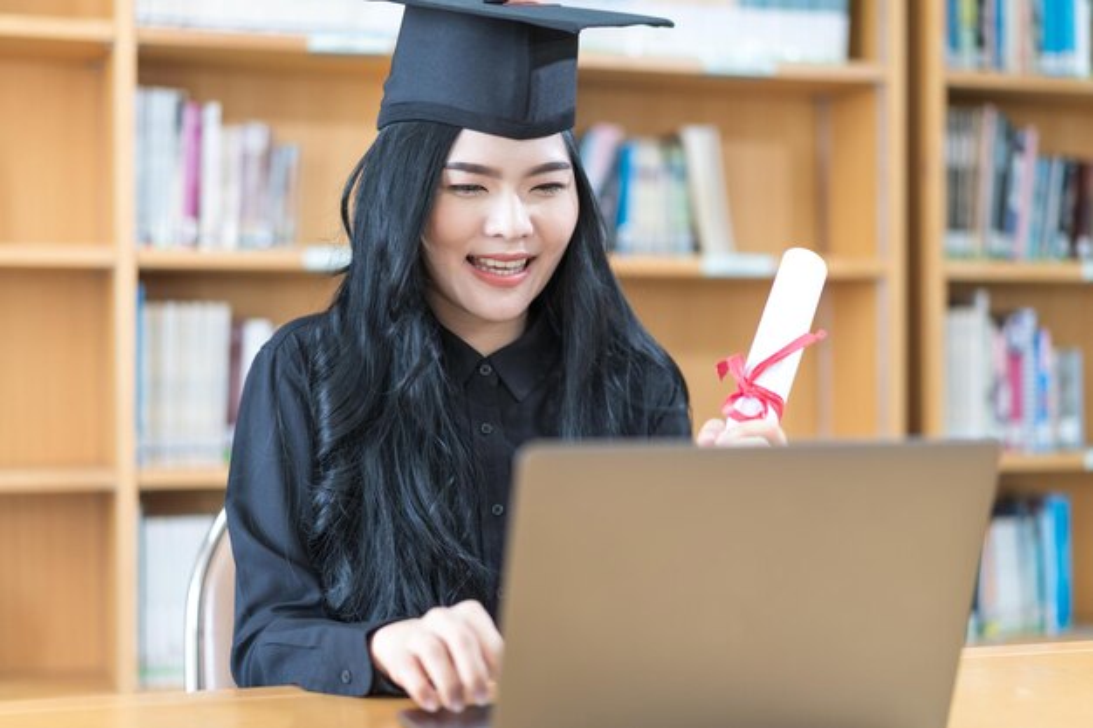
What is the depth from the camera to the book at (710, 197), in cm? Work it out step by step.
Edge pixels: (697, 124), (720, 255)
Physical size across the view ≈ 21.9 cm
Size in the image = √((720 − 697)² + (255 − 124)²) = 133 px
Focal length ≈ 2620 px
Distance = focal length × physical size ÷ size in the image = 2620 × 21.9 ÷ 133 = 431.4 cm
